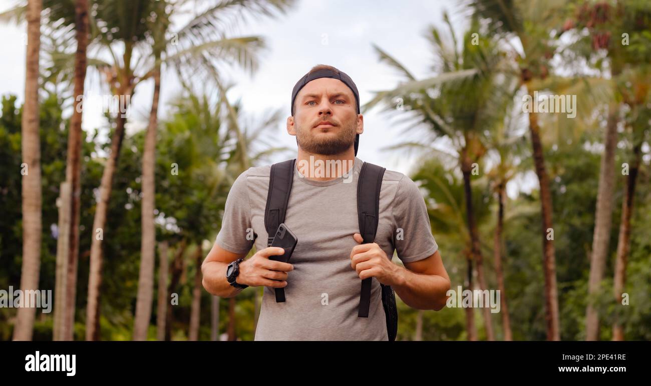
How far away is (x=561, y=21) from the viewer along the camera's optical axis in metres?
12.3

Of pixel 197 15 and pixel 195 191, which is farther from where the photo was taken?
pixel 195 191

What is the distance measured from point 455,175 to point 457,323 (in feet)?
79.7

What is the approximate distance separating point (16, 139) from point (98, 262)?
4.76m

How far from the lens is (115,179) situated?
1589 centimetres

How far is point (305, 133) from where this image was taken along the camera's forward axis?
2016 mm

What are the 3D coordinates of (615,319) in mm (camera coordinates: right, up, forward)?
(6025, -2625, 13859)

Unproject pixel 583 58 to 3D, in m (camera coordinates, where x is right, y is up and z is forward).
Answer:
(4.82, 2.52, 12.49)

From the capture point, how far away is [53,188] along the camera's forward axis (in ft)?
49.3

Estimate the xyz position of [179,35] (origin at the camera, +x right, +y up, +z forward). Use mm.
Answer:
(-2691, 2912, 12305)

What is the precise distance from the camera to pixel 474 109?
15484 mm

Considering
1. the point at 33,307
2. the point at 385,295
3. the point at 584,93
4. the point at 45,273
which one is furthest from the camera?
the point at 45,273

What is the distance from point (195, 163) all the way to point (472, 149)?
743 centimetres

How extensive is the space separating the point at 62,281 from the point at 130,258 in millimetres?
7207

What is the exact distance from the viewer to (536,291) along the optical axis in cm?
2414

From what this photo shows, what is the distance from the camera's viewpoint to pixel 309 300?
75.7 inches

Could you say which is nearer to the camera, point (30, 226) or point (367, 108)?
point (30, 226)

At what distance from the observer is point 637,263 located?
15500 mm

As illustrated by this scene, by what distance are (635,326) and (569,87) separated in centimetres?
556

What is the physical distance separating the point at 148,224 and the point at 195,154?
17.0 feet

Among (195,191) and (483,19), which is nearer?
(483,19)

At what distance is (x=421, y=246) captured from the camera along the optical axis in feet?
6.64

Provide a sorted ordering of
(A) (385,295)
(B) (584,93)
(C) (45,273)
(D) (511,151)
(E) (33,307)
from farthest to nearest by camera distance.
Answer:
(D) (511,151) > (C) (45,273) > (B) (584,93) > (E) (33,307) > (A) (385,295)
